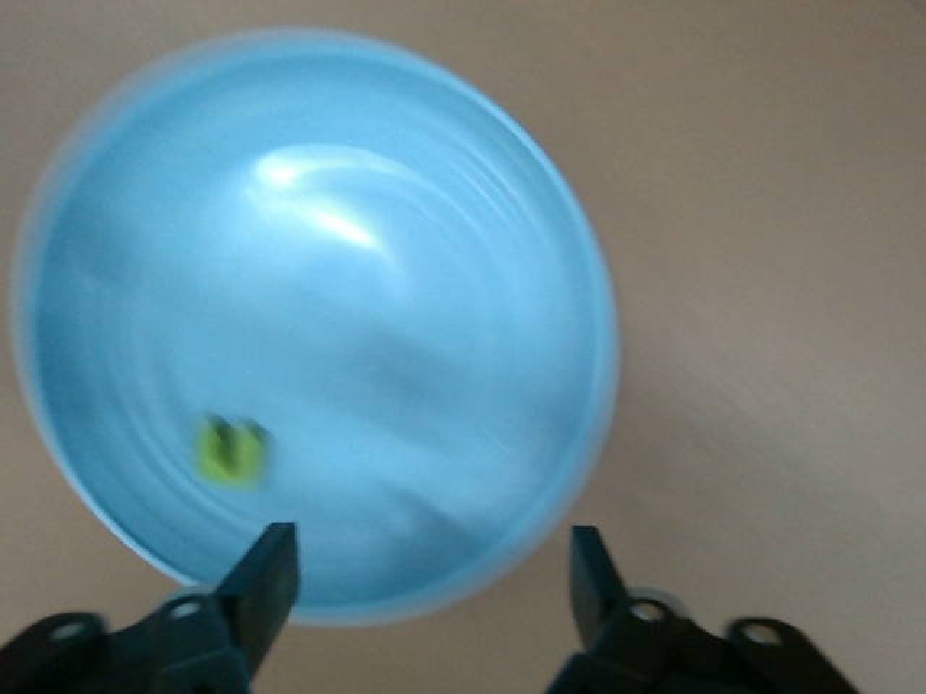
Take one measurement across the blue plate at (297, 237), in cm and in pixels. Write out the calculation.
Actual size ≈ 23.0 cm
Opposite edges: (24, 229), (610, 417)
Size in pixels = √((610 − 24)² + (417 − 229)²) = 615 px
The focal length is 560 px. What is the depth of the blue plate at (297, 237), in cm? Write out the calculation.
Depth = focal length × actual size / size in pixels = 560 × 23.0 / 615 = 20.9 cm
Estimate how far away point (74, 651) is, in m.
0.096
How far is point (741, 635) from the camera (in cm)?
10.1
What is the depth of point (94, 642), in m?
0.101
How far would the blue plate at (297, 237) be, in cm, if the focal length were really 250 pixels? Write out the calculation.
Depth = focal length × actual size / size in pixels = 250 × 23.0 / 615 = 9.3 cm
